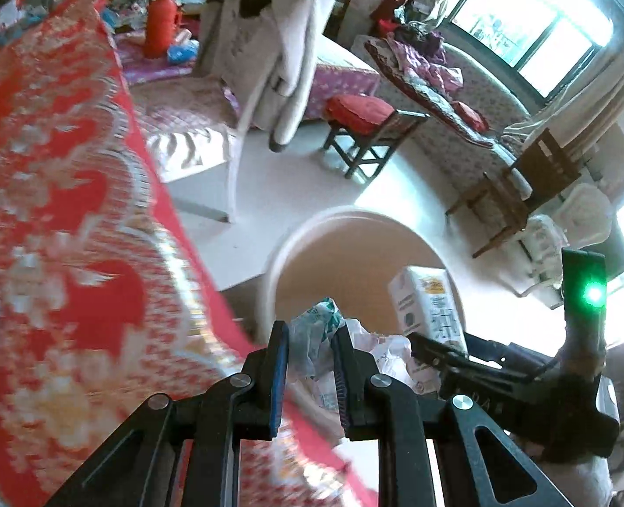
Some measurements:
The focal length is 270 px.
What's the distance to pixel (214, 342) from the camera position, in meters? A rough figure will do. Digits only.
0.16

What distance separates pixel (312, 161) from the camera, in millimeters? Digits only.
1420

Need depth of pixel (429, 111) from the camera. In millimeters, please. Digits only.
1744

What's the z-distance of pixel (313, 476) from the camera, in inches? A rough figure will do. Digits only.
5

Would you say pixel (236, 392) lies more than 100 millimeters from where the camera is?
Nope.

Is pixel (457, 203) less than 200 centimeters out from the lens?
Yep.

